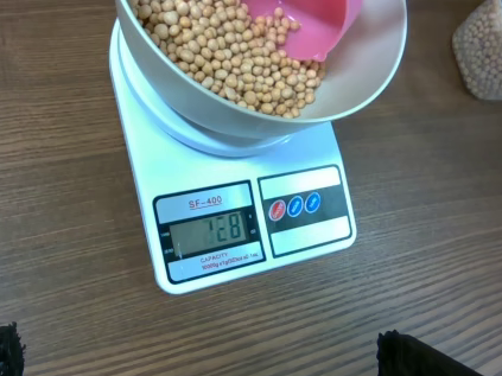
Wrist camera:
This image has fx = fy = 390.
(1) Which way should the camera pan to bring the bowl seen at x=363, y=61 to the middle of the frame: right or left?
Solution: Right
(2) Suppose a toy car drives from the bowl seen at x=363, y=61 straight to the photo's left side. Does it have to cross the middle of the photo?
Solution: Yes
